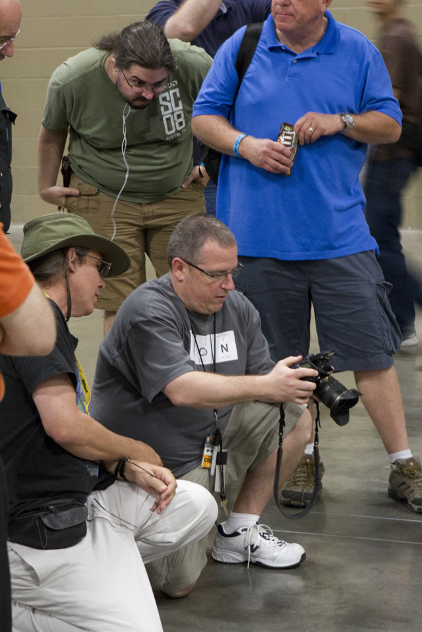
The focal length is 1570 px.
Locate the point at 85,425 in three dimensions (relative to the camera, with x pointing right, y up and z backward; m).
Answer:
(-0.27, -0.23, -3.32)

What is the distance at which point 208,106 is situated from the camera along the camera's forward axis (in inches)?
193

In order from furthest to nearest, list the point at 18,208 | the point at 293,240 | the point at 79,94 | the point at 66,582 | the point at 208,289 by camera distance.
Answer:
the point at 18,208 → the point at 79,94 → the point at 293,240 → the point at 208,289 → the point at 66,582

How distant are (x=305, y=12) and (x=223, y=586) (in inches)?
65.9

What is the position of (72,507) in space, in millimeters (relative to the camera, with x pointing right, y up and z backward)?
(-298, -413, -3381)

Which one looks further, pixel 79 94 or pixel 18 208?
pixel 18 208

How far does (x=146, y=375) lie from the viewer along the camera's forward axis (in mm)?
3875

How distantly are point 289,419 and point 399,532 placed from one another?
486 millimetres

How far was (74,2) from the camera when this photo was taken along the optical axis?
1248 centimetres

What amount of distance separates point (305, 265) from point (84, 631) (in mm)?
1814

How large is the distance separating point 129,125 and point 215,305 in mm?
2109

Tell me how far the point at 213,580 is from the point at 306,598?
32 cm

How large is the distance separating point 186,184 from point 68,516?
11.2 feet

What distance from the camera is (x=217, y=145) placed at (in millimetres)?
4832

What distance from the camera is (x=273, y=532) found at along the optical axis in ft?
15.2

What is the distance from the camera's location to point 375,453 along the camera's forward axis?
571 centimetres

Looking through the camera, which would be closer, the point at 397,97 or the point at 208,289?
the point at 208,289

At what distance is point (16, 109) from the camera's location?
13055 mm

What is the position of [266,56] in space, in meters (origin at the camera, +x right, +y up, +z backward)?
(0.17, 0.78, -4.73)

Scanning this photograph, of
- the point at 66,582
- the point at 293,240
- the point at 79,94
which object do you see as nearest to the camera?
the point at 66,582

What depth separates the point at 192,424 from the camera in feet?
13.6

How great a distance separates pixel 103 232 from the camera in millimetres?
6316

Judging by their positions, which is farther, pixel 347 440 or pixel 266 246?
pixel 347 440
